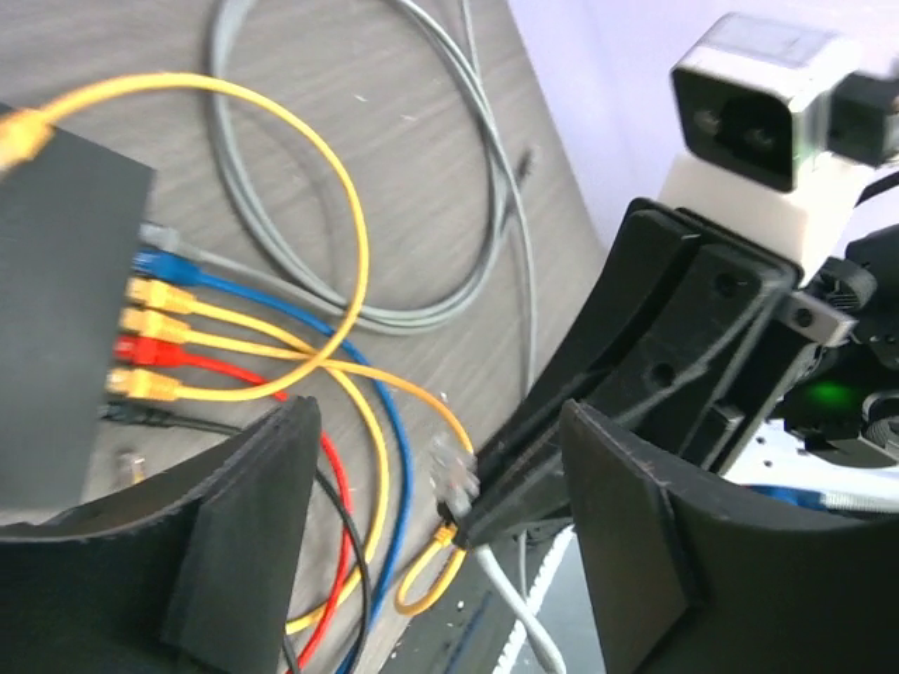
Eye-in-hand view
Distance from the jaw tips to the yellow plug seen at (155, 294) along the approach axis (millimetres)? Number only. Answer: 105
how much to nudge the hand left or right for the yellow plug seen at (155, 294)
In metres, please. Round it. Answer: left 0.14
